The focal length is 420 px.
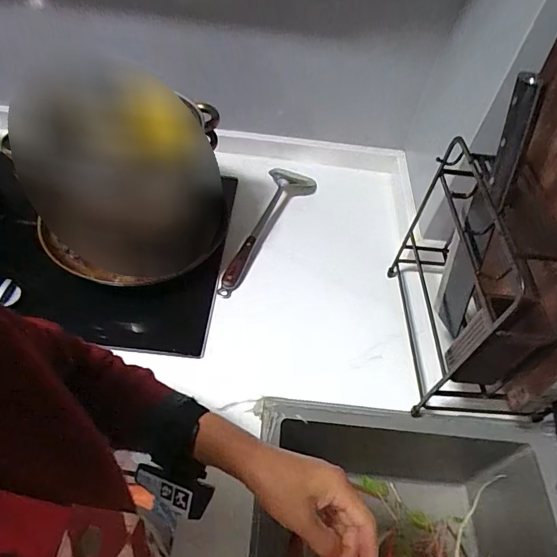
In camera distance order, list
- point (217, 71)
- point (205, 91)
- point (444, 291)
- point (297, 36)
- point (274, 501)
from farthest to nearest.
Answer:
point (205, 91), point (217, 71), point (297, 36), point (444, 291), point (274, 501)

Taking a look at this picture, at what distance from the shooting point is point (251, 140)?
0.932 meters

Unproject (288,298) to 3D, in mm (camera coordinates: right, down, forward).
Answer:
(17, 36, 744)

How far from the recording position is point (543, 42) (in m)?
0.506

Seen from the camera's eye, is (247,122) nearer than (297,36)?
No

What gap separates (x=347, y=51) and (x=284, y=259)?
1.308 feet

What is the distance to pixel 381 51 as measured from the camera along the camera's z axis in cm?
78.8

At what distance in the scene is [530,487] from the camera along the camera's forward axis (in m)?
0.730

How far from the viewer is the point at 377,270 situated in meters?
0.780

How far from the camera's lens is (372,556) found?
337 mm

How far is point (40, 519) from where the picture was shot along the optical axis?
20.0 cm

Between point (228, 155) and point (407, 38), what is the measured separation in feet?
1.405

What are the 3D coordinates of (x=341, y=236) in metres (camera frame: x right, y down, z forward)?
(0.125, -0.083, 0.837)

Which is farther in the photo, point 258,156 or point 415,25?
point 258,156

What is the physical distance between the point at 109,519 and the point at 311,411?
1.300ft

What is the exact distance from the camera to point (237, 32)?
681mm

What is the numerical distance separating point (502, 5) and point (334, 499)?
75.3 centimetres

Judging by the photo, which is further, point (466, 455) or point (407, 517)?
point (407, 517)

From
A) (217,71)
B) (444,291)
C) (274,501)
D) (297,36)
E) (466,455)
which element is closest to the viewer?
(274,501)

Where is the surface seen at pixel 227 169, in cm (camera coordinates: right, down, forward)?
(-11.9, -25.5, 99.1)

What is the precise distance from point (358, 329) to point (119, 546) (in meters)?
0.525

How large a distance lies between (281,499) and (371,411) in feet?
0.969

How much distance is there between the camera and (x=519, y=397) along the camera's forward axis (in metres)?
0.521
